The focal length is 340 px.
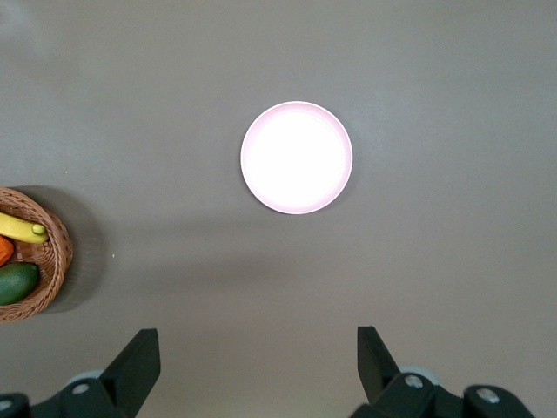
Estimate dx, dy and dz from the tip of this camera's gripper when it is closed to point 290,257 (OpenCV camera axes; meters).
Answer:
(0.029, 0.028, 0.468)

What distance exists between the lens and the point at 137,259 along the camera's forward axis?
0.64m

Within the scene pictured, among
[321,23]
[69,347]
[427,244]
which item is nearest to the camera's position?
[321,23]

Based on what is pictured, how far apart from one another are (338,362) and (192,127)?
525mm

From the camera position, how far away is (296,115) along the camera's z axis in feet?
1.93

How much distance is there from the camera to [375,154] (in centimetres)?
60.5

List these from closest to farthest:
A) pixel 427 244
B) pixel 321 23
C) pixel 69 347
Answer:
pixel 321 23
pixel 427 244
pixel 69 347

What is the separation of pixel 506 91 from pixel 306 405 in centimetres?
69.4

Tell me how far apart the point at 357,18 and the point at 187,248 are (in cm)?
51.1

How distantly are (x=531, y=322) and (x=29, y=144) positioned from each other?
100.2 centimetres

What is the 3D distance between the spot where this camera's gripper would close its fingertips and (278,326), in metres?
0.51

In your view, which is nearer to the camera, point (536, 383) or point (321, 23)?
point (321, 23)

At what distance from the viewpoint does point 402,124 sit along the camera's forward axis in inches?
23.54

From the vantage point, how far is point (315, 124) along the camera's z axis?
23.26 inches

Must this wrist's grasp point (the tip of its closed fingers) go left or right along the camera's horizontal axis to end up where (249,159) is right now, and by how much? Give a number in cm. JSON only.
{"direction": "left", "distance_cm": 4.4}

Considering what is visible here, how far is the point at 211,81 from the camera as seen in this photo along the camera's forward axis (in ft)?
1.96

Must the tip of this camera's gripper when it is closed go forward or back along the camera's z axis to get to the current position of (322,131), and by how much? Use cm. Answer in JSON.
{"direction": "forward", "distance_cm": 42.8}

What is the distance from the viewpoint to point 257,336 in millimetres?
652

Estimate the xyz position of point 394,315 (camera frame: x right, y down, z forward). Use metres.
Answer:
(0.217, 0.201, 0.639)

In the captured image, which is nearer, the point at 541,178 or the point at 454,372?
the point at 541,178

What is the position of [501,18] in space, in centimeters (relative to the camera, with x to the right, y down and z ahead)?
(37.9, -32.9, 57.3)

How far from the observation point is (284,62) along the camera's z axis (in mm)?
590

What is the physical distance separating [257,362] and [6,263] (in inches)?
20.08

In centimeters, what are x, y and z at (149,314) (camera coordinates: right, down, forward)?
(-25.6, 20.3, 65.2)

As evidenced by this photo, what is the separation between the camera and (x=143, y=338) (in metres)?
0.14

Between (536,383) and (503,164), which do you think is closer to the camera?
(503,164)

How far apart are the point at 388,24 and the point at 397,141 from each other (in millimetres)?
201
